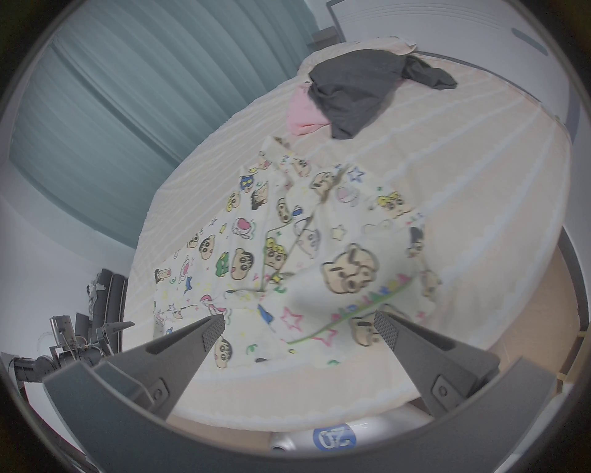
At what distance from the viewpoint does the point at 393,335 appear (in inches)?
2.68

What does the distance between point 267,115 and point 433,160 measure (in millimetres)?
638

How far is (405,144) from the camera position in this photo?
8.54 inches

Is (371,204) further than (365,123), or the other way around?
(365,123)

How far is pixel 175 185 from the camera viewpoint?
2.503 ft

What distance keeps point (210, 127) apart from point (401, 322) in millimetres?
1649

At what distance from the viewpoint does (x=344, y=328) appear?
14.3 centimetres

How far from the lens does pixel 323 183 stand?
0.755ft

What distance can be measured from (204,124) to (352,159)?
57.48 inches

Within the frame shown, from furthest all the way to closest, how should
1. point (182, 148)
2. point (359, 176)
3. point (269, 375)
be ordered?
point (182, 148) → point (359, 176) → point (269, 375)

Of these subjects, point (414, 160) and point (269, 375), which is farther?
point (414, 160)

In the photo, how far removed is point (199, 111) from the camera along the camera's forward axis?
0.98 m

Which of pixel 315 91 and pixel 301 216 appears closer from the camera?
pixel 301 216

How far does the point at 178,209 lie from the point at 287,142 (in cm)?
49.9

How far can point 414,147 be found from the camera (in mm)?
206

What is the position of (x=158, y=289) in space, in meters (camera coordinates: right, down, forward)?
(-0.351, 0.135, 0.322)

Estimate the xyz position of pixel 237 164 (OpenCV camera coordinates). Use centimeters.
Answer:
(-17.5, -22.0, 44.9)

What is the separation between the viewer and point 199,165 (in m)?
0.67

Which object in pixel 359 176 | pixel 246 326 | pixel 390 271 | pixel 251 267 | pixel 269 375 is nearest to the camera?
pixel 390 271

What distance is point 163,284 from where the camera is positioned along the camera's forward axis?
12.95 inches

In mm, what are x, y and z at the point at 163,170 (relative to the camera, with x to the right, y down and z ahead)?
(-1276, -642, 1204)

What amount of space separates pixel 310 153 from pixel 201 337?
345 millimetres

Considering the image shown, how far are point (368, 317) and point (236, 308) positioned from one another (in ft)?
0.57
